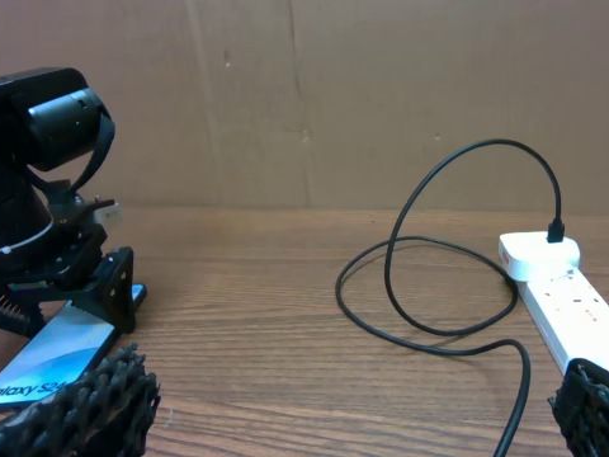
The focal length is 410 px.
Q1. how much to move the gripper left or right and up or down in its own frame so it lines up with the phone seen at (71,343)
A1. The in-plane displacement from the gripper axis to the phone seen at (71,343) amounts to 266 mm left and 179 mm down.

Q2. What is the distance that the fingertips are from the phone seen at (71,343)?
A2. Measured from the fingertips, the phone seen at (71,343) is 388 mm away.

